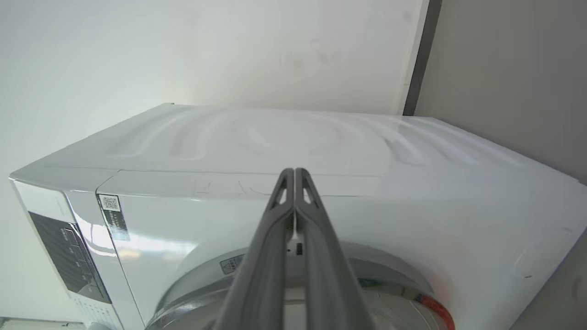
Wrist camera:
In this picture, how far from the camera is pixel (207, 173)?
29.1cm
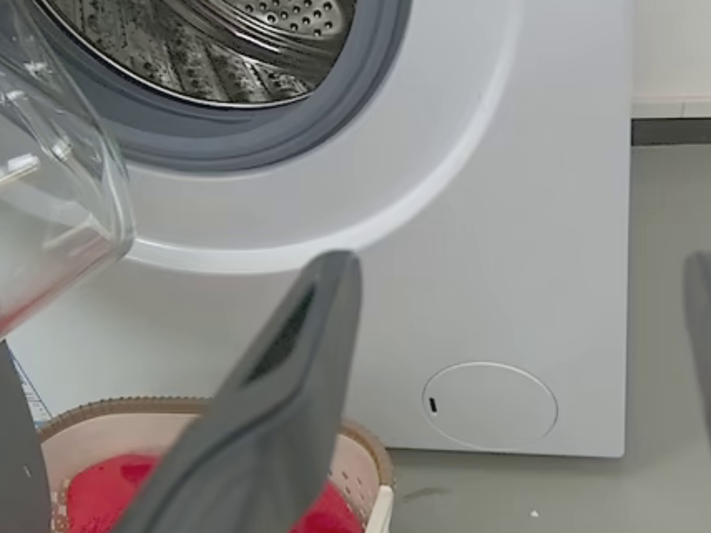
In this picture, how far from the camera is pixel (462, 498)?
72.3cm
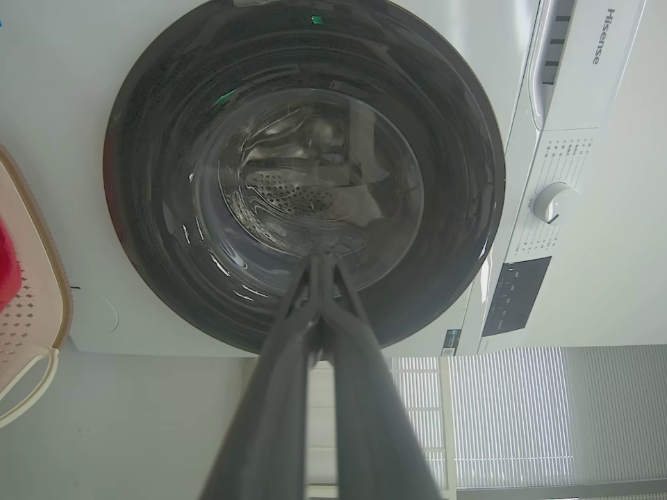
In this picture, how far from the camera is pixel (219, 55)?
34.2cm
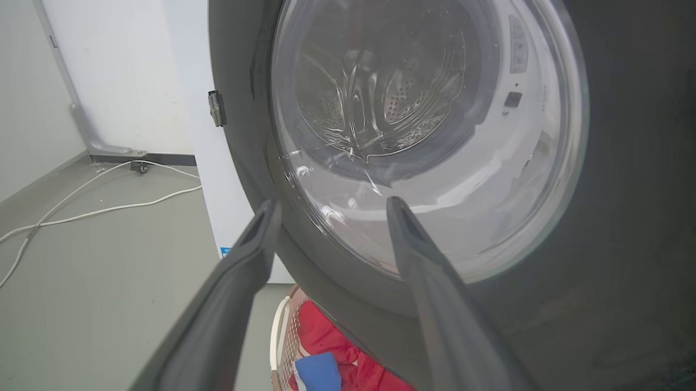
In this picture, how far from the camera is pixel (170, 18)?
32.4cm
